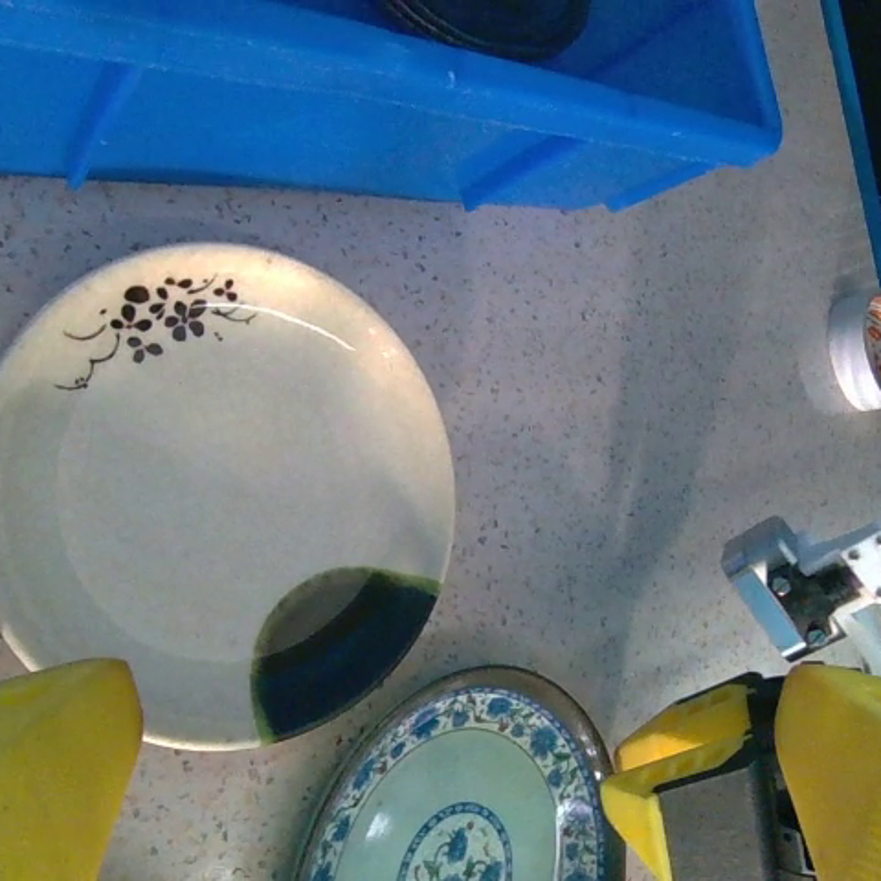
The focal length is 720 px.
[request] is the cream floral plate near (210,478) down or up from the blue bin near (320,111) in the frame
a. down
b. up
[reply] a. down
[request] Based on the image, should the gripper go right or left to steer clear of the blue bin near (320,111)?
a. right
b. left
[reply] a. right
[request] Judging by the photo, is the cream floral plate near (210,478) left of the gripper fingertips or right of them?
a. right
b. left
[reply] b. left
